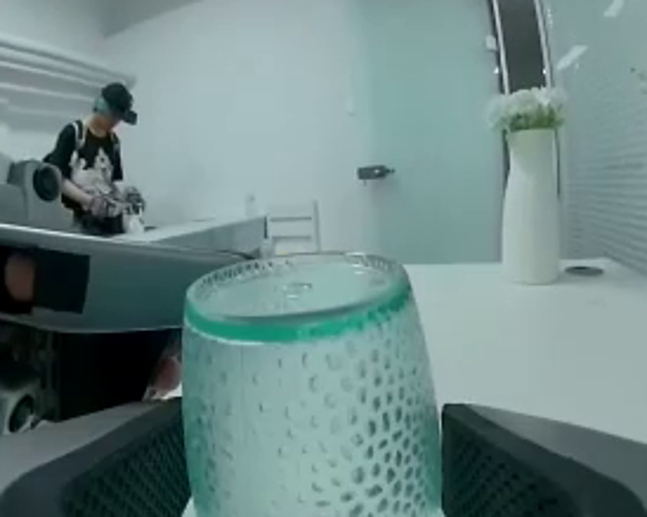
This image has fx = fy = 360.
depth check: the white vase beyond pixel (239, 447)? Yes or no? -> yes
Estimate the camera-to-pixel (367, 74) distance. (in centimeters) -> 212 cm
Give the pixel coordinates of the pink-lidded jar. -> not in this picture
